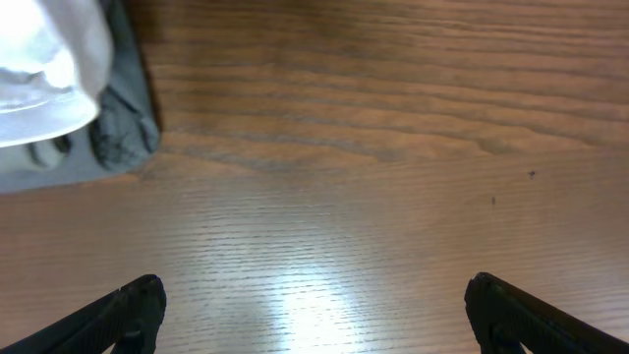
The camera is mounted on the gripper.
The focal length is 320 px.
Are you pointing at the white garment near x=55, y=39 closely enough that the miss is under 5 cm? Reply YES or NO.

NO

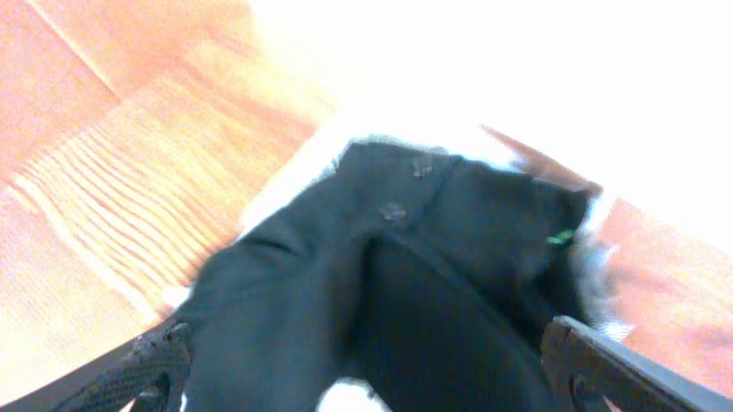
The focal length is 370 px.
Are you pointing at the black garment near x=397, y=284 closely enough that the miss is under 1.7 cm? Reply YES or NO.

NO

